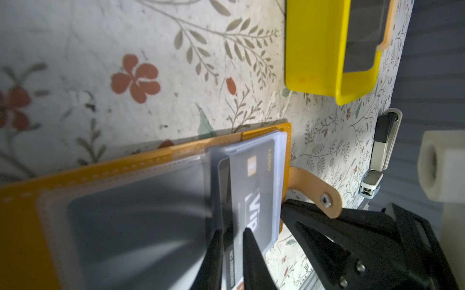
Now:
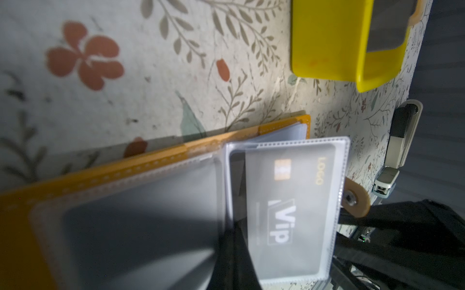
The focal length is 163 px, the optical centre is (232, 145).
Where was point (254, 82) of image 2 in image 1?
[255, 94]
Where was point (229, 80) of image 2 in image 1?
[235, 94]
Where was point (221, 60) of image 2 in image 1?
[230, 78]
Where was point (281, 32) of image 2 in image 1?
[276, 54]
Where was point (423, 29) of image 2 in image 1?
[401, 45]
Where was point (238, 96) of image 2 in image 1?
[242, 107]
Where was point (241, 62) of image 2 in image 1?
[245, 79]
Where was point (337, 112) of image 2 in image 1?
[324, 120]
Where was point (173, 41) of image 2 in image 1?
[195, 65]
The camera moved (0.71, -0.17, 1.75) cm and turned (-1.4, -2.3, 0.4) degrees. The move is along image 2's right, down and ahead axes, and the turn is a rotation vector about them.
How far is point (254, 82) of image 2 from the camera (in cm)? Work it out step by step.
In image 1: (255, 94)
Lens distortion: small
With the camera's turn undone = (255, 94) rotated by (1.4, 2.3, -0.4) degrees = (262, 89)
Shift in x = 262 - 254 = 8 px, too small to triangulate
Estimated depth ≈ 8.9 cm
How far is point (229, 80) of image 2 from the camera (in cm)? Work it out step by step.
In image 1: (235, 94)
Lens distortion: small
With the camera's turn undone = (235, 94) rotated by (1.4, 2.3, -0.4) degrees = (241, 89)
Shift in x = 241 - 229 = 12 px
Pixels from centre = 241 - 232 = 9 px
Depth = (focal length · move right - pixels from centre · move ahead) / shift = (163 · 0.71 - 9 · 1.75) / 12 = (115.73 - 15.75) / 12 = 99.98 / 12 = 8.3 cm
